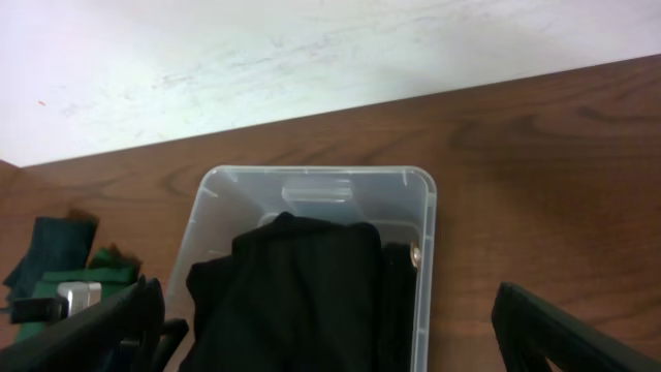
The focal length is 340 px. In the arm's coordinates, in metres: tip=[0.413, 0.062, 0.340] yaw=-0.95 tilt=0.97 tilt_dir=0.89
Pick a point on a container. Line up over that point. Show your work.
Container: pixel (382, 195)
Spot straight below the gripper: (424, 344)
Error right in the picture ≈ -0.034 m
Error up in the picture ≈ 0.162 m
Picture right, in the arm's axes = (cos(yaw), sin(yaw)) = (cos(-0.95), sin(-0.95)) = (0.582, -0.813)
Picture up, in the arm's axes = (-sin(yaw), cos(yaw)) = (0.813, 0.582)
Move = error right × picture right + error up × picture up = -0.034 × (0.582, -0.813) + 0.162 × (0.813, 0.582) = (0.112, 0.122) m
Goal = tip + move = (0.413, 0.062) + (0.112, 0.122) = (0.525, 0.184) m
Length of the move = √(0.112² + 0.122²) = 0.166 m
Lined up before moving (within 0.02 m)? 0.166 ≥ 0.02, so no
